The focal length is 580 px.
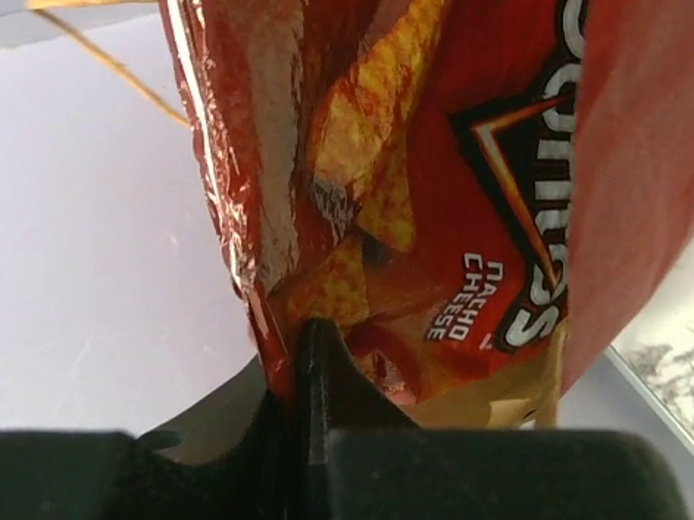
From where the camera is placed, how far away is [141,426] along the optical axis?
1.154 ft

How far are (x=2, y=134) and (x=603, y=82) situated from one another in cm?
45.1

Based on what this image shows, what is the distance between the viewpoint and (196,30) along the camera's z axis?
0.277ft

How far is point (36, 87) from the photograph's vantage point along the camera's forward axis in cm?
47.3

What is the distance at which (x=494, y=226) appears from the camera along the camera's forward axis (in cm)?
14.5

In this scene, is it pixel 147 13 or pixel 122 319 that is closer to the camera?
pixel 122 319

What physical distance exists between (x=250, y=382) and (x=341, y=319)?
0.04 metres

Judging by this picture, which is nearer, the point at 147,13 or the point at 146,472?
the point at 146,472

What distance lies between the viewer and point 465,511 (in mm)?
31

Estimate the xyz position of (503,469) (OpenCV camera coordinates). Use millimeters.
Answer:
(9, 12, 32)

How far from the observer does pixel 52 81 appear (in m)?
0.48

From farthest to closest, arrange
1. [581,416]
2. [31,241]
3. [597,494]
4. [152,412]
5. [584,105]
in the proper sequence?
1. [581,416]
2. [31,241]
3. [152,412]
4. [584,105]
5. [597,494]

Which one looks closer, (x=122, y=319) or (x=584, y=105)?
(x=584, y=105)

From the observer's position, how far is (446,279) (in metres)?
0.15

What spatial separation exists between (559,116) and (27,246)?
0.38m

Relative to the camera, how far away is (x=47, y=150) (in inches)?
17.41

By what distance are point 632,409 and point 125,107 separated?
1.608ft

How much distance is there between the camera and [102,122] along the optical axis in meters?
0.47

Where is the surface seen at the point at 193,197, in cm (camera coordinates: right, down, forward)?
(-12.2, -4.9, 45.4)

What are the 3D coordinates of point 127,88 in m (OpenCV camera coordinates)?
(-0.193, -0.150, 0.499)

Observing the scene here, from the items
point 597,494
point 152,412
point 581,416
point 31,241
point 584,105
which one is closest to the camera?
point 597,494

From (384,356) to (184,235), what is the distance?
31.6 cm

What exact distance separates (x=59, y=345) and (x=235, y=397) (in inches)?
12.63
